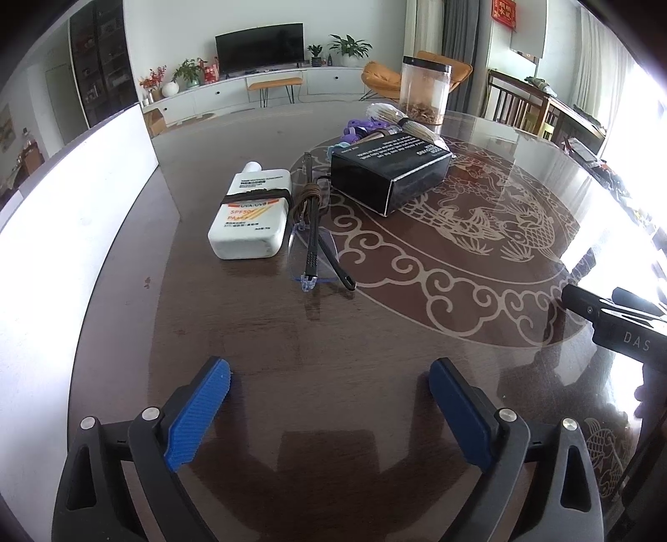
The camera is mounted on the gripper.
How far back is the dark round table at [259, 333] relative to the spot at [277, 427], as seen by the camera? Approx. 0.028m
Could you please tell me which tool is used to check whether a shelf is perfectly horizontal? A spirit level.
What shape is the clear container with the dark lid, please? Cylindrical.
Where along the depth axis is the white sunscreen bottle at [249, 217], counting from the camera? Approx. 0.156m
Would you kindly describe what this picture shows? A gripper with two blue-padded jaws reaches over a shiny brown table holding a white bottle, a pair of glasses, a black box and a clear container, with a living room behind.
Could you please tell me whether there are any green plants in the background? Yes, there are.
